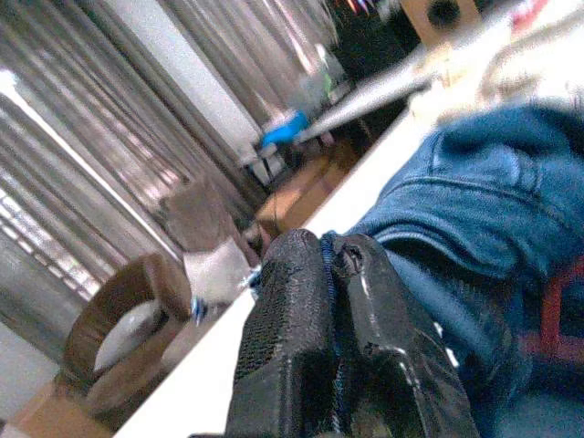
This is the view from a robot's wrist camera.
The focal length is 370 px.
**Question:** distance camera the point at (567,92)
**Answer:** The estimated depth of the point at (567,92) from the camera is 0.448 metres.

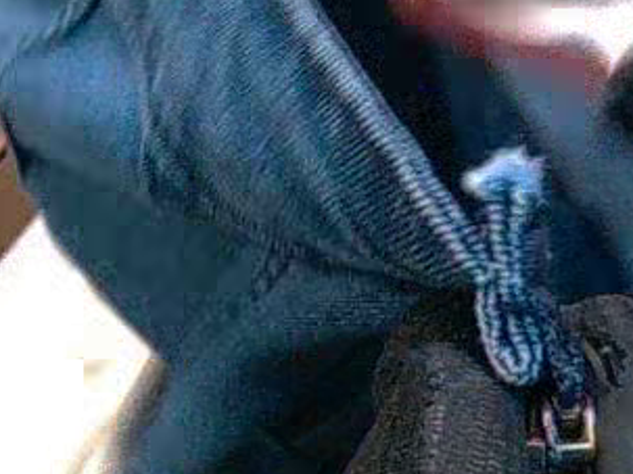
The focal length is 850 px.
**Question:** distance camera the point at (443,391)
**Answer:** The estimated depth of the point at (443,391) from the camera is 0.070 metres.

